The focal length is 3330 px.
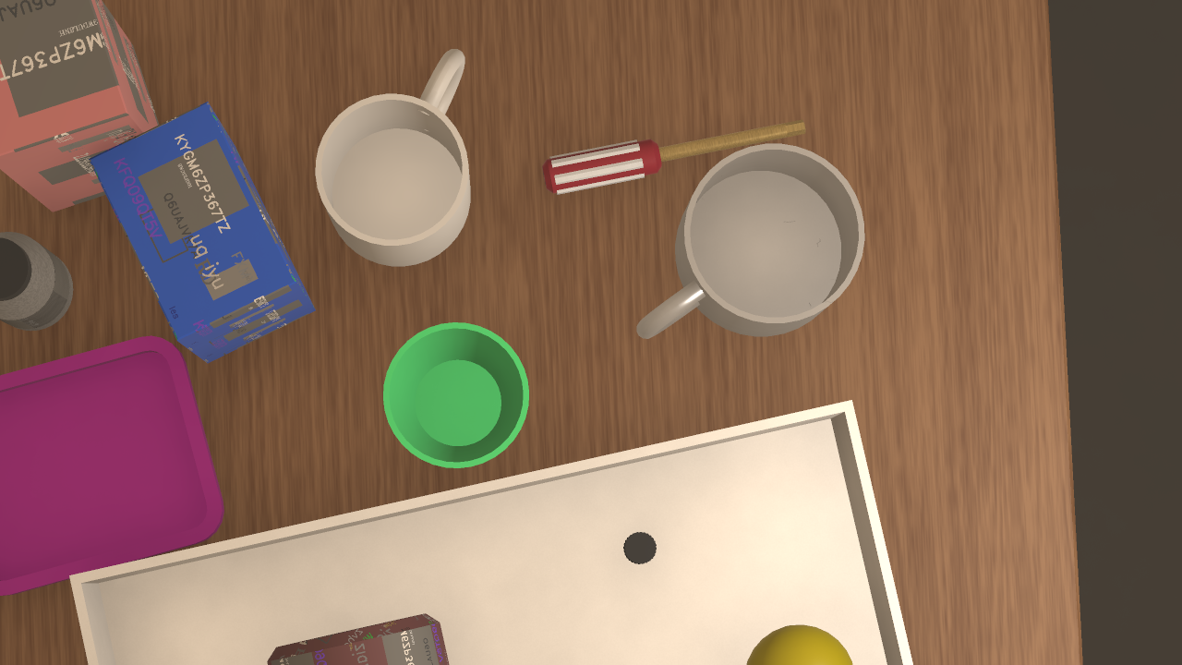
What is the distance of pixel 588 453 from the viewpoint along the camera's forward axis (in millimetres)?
1740

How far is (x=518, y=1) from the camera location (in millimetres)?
1757

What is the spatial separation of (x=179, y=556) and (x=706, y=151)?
0.347 meters

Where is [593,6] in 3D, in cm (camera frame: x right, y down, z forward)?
(0.1, -17.2, 175.8)

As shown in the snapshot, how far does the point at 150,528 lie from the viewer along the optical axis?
1.728m

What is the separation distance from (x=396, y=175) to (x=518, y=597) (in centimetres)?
22.9

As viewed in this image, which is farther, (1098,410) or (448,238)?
(1098,410)

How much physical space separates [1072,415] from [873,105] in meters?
0.701

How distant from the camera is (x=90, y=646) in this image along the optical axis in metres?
1.652

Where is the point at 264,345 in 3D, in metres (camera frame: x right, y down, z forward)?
(-0.171, 0.007, 1.740)

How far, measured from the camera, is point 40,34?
1529 mm

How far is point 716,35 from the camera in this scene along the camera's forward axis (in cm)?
175.9

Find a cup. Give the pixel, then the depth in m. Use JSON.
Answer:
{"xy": [456, 395], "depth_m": 1.737}

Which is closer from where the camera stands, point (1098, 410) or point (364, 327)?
point (364, 327)

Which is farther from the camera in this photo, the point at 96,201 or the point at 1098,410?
the point at 1098,410

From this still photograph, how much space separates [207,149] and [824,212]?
349 mm

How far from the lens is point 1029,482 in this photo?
1.745m

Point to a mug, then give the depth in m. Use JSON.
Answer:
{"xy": [765, 243], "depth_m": 1.747}

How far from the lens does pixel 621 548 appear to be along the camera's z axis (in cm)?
173.4
